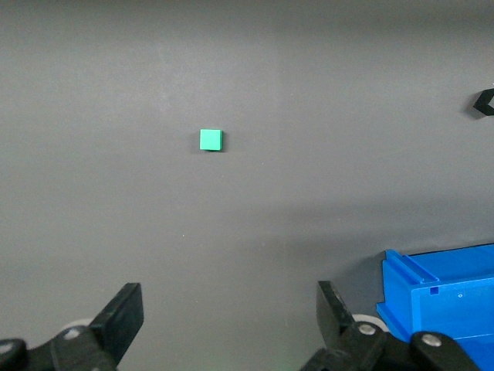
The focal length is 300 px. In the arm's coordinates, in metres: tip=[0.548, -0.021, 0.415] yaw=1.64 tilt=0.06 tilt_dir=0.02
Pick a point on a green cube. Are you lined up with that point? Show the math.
Green cube: at (210, 139)
Spot straight below the gripper: (244, 189)
Offset right in the picture ≈ -0.059 m
Offset up in the picture ≈ 0.096 m
Picture right, in the arm's axes = (cos(yaw), sin(yaw)) = (cos(1.64), sin(1.64)) = (-0.069, 0.998)
Picture up, in the arm's axes = (-sin(yaw), cos(yaw)) = (-0.998, -0.069)
Move = offset right · picture right + offset up · picture up = -0.059 · (-0.069, 0.998) + 0.096 · (-0.998, -0.069) = (-0.092, -0.066) m
Goal = tip + move = (0.548, -0.021) + (-0.092, -0.066) = (0.456, -0.087) m
Length of the move = √((-0.092)² + (-0.066)²) = 0.113 m
Lined up (within 0.02 m)? 0.113 ≥ 0.02, so no
